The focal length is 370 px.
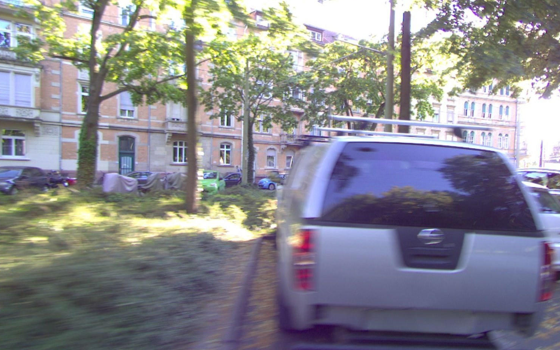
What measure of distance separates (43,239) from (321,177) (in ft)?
12.9

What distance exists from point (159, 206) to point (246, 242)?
2.19 metres

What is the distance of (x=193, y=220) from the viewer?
19.9 ft

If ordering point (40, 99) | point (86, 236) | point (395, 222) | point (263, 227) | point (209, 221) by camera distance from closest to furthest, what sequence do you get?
1. point (395, 222)
2. point (86, 236)
3. point (209, 221)
4. point (263, 227)
5. point (40, 99)

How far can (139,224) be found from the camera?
5.61 m

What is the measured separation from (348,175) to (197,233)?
247 centimetres

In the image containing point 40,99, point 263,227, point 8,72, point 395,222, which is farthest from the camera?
point 40,99

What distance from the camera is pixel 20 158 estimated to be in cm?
2866

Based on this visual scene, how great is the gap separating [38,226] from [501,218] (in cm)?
609

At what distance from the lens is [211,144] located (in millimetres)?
36427

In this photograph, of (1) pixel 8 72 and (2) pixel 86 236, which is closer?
(2) pixel 86 236

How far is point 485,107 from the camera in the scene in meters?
56.1

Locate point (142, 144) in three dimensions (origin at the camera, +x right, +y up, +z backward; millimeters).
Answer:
(-12043, 2615, -33223)

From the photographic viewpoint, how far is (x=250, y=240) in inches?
250

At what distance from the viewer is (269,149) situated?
40.1 meters

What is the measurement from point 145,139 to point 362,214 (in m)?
33.6

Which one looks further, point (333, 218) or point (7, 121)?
point (7, 121)

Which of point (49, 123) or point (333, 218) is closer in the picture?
point (333, 218)

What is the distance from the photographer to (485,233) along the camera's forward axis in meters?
2.36

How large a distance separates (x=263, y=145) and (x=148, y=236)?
3452 centimetres

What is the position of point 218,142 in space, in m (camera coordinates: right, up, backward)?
(-6.02, 3.07, -36.87)

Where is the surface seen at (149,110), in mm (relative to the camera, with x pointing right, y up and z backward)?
(-11482, 5497, -33296)

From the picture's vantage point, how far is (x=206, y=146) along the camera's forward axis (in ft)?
118
